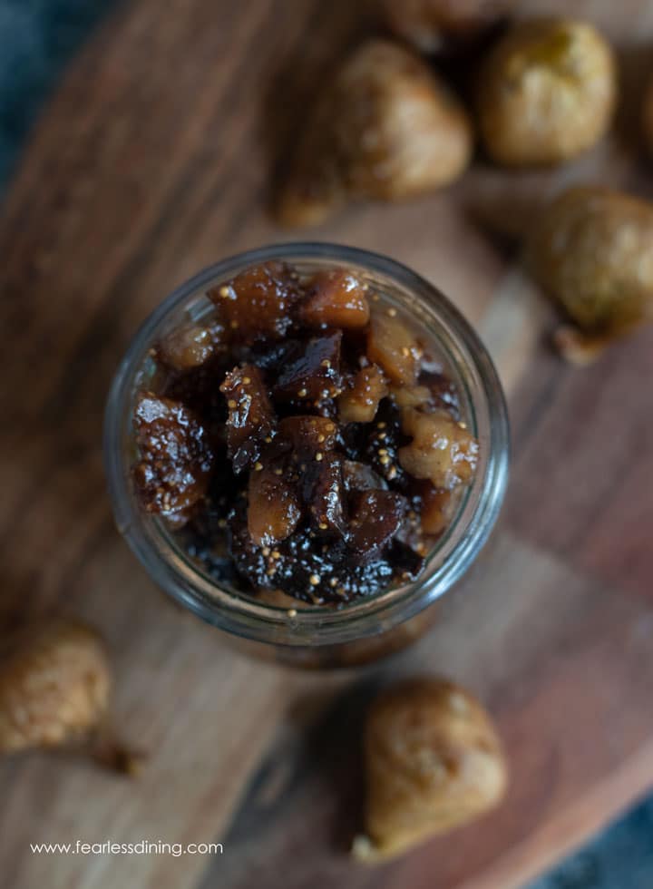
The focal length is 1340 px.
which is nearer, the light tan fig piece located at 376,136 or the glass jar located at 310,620 The glass jar.
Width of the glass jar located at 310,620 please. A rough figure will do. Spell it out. Eight centimetres.
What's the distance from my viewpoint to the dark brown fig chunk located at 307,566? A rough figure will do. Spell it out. Twenty-three centimetres.
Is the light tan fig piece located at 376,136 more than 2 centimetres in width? Yes.
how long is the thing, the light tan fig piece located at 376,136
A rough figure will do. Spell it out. Five centimetres.
